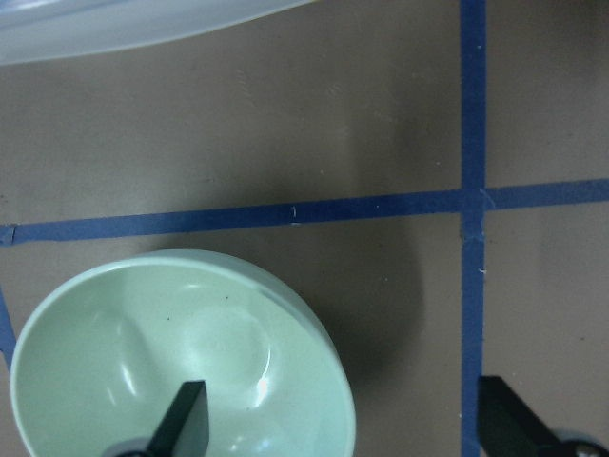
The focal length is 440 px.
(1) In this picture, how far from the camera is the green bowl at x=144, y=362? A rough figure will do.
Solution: It's 225 millimetres away.
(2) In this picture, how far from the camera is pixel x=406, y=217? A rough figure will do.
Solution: It's 198 millimetres away.
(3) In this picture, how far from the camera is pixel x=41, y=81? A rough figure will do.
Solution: It's 194 millimetres away.
